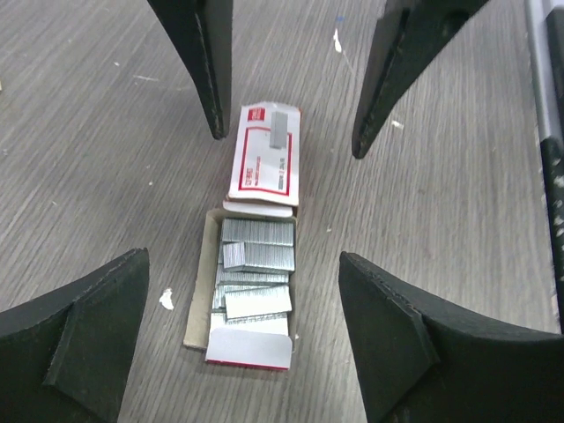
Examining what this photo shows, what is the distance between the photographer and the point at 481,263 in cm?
21.8

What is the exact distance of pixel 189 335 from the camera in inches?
6.63

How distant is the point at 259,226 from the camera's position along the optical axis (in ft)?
0.629

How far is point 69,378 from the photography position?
7.9 centimetres

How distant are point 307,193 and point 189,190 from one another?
6.8 centimetres

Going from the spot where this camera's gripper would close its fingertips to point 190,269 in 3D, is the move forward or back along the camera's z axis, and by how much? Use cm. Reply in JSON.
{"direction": "forward", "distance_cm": 3.9}

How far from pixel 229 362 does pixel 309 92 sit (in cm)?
18.7

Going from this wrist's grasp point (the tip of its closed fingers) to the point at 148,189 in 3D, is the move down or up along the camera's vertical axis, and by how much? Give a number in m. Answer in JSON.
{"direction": "up", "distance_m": 0.031}

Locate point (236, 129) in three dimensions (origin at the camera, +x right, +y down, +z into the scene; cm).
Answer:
(-2.9, -5.2, 24.0)

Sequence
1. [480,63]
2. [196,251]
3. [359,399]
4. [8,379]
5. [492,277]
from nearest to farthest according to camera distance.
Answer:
[8,379] < [359,399] < [196,251] < [492,277] < [480,63]

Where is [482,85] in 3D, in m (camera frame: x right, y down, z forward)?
(0.152, -0.096, 0.302)

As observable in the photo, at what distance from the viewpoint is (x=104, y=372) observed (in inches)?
3.92

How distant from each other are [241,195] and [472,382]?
0.472 ft

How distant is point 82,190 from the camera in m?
0.199

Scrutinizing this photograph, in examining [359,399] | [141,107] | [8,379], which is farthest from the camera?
[141,107]

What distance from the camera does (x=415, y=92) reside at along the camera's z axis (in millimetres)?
286

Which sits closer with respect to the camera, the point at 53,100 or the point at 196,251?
the point at 196,251

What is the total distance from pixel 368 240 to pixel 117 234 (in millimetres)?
134

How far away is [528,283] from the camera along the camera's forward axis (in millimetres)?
217

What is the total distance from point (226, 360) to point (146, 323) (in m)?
0.043

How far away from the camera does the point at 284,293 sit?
0.576ft

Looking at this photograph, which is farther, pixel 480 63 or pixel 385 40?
pixel 480 63

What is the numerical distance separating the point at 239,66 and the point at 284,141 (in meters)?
0.090

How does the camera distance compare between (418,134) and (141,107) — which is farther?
(418,134)

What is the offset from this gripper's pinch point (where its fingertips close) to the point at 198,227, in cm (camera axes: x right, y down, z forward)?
(-2.9, -1.0, 5.1)

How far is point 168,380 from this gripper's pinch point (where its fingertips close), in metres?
0.065

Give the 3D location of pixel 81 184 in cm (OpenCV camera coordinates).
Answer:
(-11.0, -1.5, 20.1)
